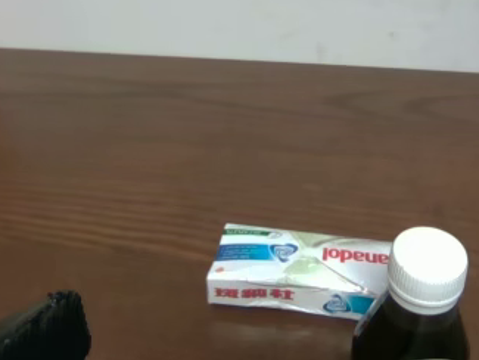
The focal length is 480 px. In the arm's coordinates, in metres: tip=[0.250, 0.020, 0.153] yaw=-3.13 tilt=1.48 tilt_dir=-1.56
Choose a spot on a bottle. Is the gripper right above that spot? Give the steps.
Bottle: at (408, 341)
Spot straight below the gripper: below the picture
Offset right in the picture ≈ 0.046 m
Offset up in the picture ≈ 0.057 m
Picture right, in the arm's axes = (cos(yaw), sin(yaw)) = (cos(-3.13), sin(-3.13)) = (-1.000, -0.012)
Picture up, in the arm's axes = (-sin(yaw), cos(yaw)) = (0.012, -1.000)
Move = offset right × picture right + offset up × picture up = 0.046 × (-1.000, -0.012) + 0.057 × (0.012, -1.000) = (-0.045, -0.058) m
New position = tip + move = (0.250, 0.020) + (-0.045, -0.058) = (0.205, -0.038) m
Distance to move = √((-0.045)² + (-0.058)²) = 0.073 m
Lined up (within 0.02 m)? 0.073 ≥ 0.02, so no
